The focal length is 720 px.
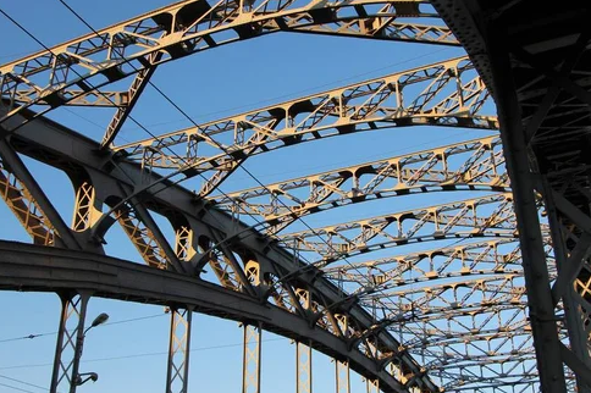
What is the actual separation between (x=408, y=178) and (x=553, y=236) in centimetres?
1378

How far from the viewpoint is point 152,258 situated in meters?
22.1

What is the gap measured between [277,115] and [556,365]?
1443 centimetres

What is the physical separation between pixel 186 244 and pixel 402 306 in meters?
14.7

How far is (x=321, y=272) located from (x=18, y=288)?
1598 centimetres

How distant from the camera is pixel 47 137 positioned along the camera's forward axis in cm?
1849

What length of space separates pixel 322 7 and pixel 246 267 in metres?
15.5

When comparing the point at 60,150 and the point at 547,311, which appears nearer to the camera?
the point at 547,311

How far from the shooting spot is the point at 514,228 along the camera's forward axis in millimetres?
25123

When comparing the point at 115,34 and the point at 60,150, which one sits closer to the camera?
the point at 115,34

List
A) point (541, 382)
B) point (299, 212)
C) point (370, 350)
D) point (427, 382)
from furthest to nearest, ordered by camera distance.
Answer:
point (427, 382) → point (370, 350) → point (299, 212) → point (541, 382)

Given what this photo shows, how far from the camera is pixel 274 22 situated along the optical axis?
1405cm

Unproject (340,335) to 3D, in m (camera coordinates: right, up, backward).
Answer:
(2.08, -6.47, -33.54)

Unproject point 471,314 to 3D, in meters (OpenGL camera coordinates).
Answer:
(8.84, -5.91, -36.13)

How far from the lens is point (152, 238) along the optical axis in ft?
72.3

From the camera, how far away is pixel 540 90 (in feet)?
26.0

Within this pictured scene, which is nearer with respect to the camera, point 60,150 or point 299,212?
point 60,150

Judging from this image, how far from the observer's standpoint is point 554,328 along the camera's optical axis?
612cm

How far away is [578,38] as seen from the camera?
6.93 meters

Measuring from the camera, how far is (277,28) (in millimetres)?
13976

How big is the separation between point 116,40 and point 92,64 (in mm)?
763

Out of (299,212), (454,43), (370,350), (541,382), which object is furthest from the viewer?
(370,350)

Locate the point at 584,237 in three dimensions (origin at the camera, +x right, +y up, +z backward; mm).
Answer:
(2553, -362, -6400)
